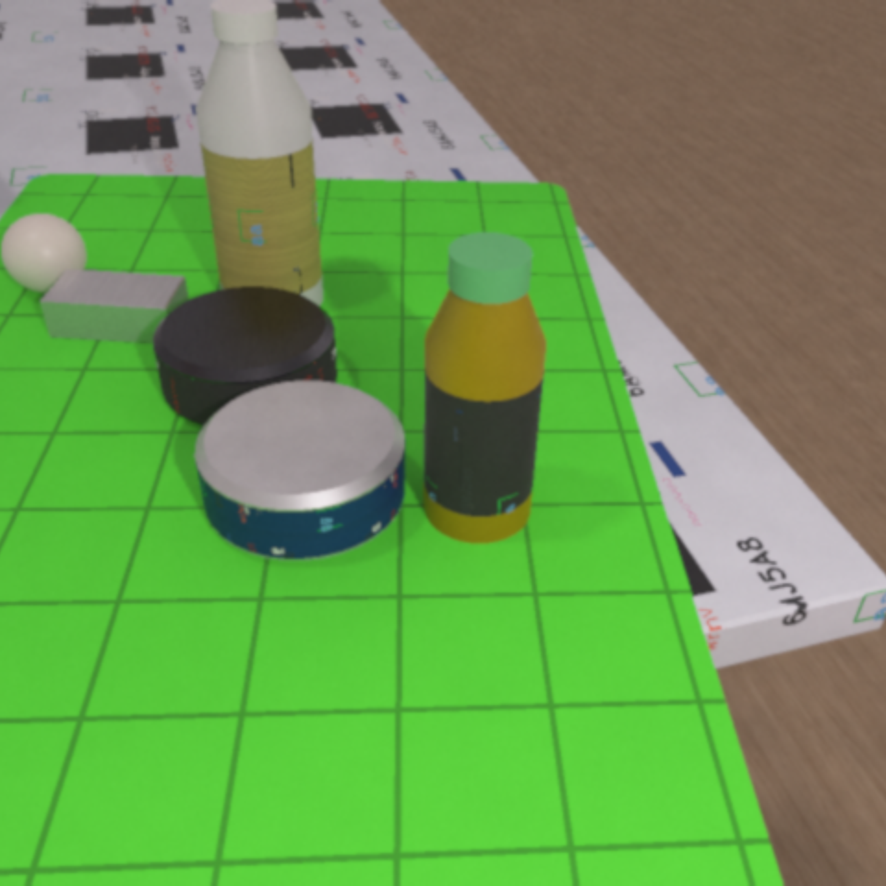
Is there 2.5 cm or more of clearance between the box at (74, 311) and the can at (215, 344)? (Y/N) N
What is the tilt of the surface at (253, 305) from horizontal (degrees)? 0
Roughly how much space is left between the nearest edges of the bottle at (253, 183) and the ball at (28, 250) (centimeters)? 7.5
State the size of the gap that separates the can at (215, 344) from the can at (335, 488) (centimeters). 0.7
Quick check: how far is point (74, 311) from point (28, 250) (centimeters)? 5.1
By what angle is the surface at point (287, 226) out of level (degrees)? 90
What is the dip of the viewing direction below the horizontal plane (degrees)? 38
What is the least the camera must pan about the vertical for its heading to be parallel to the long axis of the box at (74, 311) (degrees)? 86
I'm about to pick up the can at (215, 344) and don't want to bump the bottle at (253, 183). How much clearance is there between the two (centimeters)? 1.7
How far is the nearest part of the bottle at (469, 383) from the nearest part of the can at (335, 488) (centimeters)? 0.8
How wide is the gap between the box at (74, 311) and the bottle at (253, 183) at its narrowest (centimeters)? 1.8
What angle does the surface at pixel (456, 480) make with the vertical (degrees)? 0
